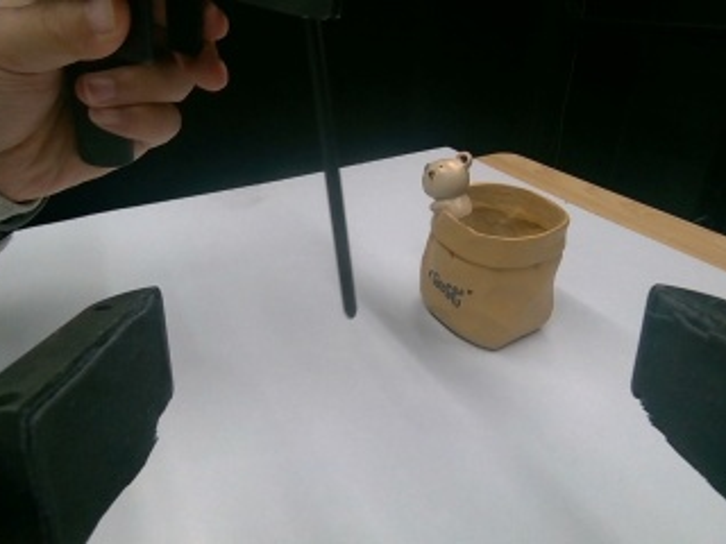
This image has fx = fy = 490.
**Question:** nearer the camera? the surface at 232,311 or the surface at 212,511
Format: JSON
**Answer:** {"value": "surface at 212,511"}

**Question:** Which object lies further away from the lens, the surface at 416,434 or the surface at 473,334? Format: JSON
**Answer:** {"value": "surface at 473,334"}

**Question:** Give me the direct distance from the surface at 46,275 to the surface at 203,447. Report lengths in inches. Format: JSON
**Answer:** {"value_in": 9.1}

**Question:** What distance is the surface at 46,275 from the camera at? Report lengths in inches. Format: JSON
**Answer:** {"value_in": 14.7}

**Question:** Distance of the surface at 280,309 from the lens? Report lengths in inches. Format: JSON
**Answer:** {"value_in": 13.2}

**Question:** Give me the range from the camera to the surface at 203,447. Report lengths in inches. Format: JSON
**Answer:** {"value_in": 9.4}

